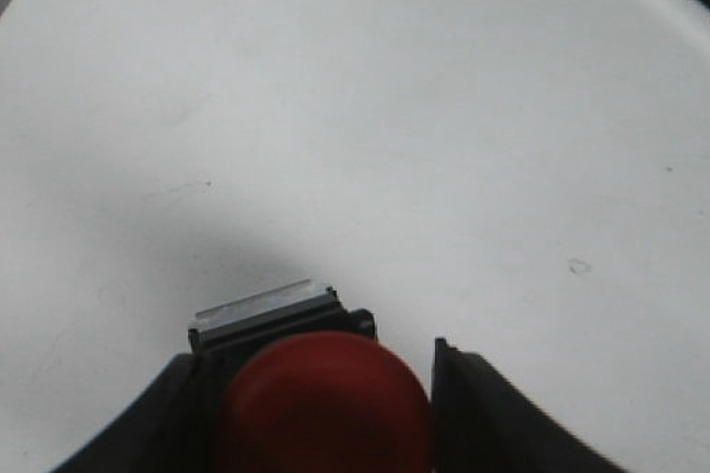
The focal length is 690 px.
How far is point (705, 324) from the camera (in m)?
0.291
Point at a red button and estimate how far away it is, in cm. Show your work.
Position in the image: (323, 455)
Edge pixels: (215, 447), (431, 447)
Size in the image = 431 - 215 = 216 px
Real size ≈ 3.5 cm
Depth = focal length * real size / size in the image = 690 * 3.5 / 216 = 11.2 cm
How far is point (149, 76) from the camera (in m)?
0.248
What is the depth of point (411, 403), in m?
0.114
